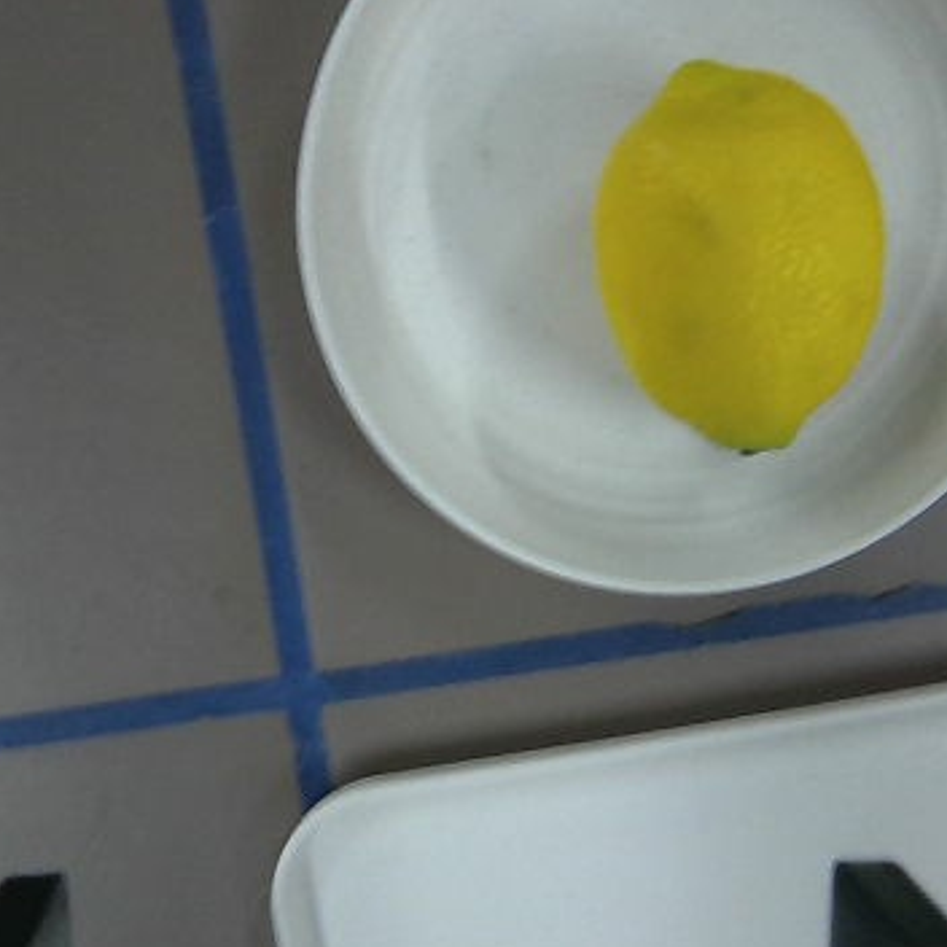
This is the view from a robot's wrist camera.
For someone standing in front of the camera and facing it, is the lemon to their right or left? Left
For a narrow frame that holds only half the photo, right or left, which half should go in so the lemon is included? Right
